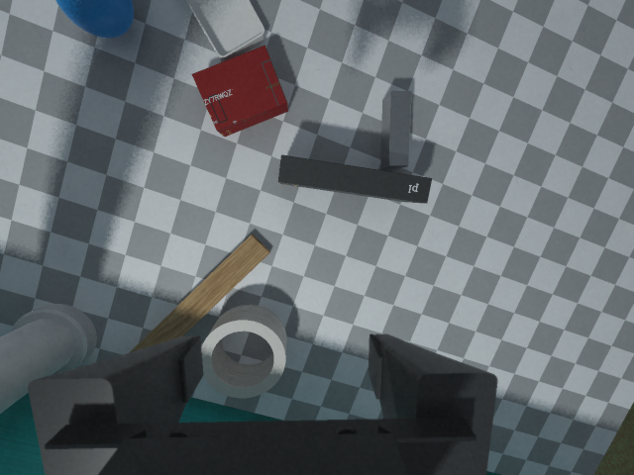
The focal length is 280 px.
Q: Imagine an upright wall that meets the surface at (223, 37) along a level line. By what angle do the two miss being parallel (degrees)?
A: 90
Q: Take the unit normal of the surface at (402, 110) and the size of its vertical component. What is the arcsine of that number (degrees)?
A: 90
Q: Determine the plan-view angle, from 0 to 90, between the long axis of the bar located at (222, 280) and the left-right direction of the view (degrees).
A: 43
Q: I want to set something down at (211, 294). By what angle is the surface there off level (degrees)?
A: 0
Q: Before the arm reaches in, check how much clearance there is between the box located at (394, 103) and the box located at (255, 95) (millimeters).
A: 120
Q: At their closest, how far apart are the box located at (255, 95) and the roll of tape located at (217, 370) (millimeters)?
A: 220
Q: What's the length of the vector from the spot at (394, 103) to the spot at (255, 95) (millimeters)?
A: 160
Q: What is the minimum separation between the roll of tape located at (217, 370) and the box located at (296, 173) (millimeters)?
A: 168
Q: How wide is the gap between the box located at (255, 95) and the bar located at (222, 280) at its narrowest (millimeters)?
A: 125
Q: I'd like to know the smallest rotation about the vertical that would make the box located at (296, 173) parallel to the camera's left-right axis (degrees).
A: 8
